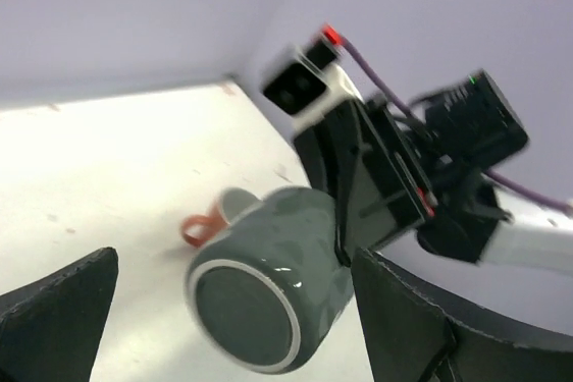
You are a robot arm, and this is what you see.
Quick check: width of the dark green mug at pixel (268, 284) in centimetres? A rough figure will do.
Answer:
Around 9cm across.
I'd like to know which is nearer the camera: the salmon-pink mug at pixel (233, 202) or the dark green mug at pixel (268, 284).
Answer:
Pretty sure it's the dark green mug.
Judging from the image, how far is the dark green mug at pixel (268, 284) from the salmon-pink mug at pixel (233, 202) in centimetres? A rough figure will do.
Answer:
I'd say 38cm.
